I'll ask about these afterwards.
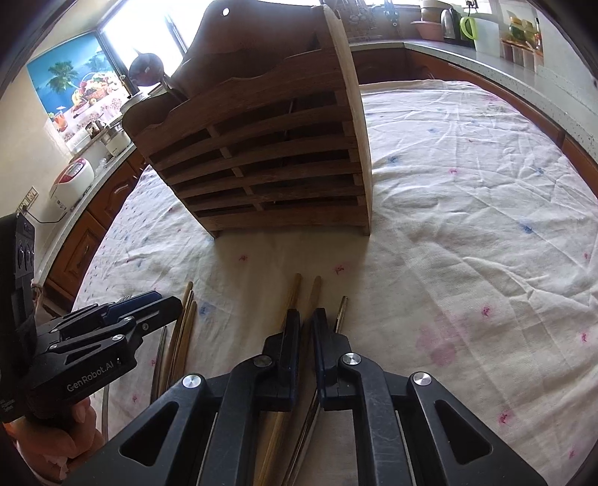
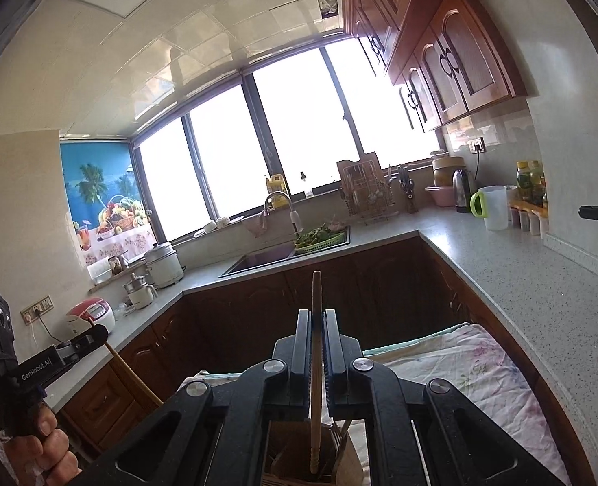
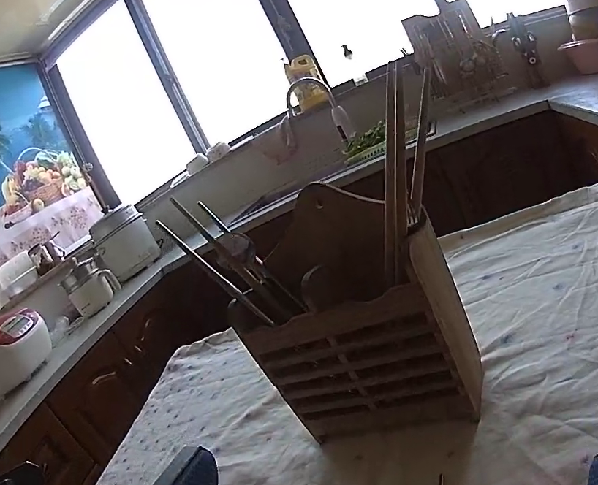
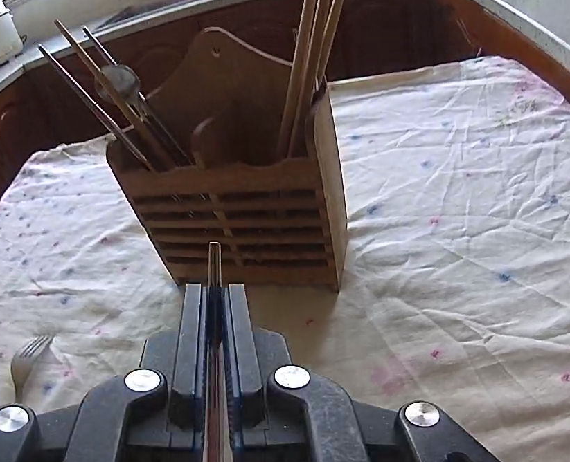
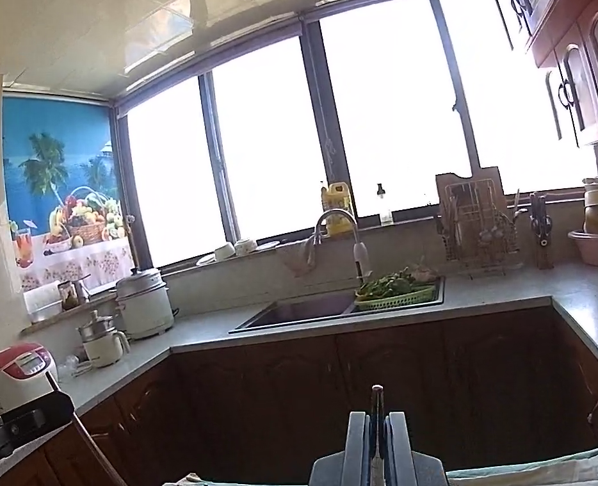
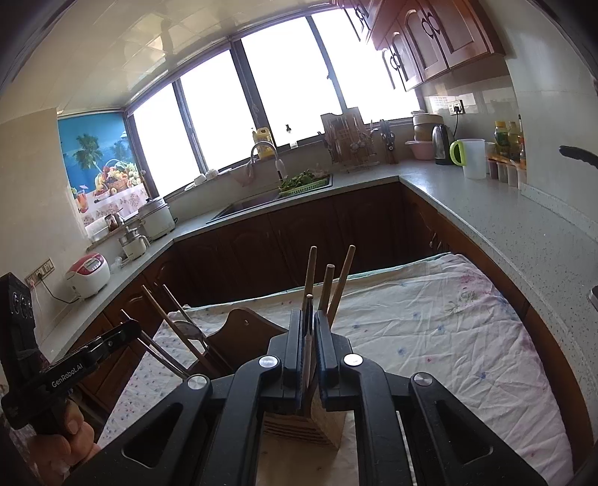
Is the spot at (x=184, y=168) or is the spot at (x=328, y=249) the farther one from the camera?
the spot at (x=184, y=168)
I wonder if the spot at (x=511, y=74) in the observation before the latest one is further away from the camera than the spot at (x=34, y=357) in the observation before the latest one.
yes
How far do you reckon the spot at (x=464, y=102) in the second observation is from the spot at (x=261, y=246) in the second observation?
159.6 centimeters
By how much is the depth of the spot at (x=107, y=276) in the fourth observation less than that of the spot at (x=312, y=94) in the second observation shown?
134.4 centimeters
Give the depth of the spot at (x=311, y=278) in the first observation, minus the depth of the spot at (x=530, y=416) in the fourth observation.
-6.2 centimeters
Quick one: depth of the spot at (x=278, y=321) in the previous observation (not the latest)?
176.1 centimeters
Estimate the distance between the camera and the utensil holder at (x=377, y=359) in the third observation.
28.8 centimeters
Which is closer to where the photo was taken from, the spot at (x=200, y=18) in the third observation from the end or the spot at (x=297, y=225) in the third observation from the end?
the spot at (x=297, y=225) in the third observation from the end
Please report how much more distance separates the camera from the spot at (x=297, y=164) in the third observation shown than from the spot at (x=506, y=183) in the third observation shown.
73.3 centimeters
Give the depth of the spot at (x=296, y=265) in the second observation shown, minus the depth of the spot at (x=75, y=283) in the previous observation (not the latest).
-49.6 centimeters
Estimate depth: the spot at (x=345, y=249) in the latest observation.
126.5 centimeters
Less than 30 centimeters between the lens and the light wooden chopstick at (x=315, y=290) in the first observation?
yes
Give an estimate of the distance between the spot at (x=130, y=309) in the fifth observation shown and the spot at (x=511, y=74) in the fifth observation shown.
216.1 centimeters
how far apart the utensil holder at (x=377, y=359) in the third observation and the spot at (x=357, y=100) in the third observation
163.9 centimeters
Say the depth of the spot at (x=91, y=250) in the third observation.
199.4 centimeters
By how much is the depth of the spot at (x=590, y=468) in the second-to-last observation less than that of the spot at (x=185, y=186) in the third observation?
183.7 centimeters
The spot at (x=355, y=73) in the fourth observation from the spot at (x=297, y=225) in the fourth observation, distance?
113.0 centimeters
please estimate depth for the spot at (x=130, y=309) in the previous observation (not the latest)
179.4 centimeters
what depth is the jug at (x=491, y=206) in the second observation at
73.7 centimeters
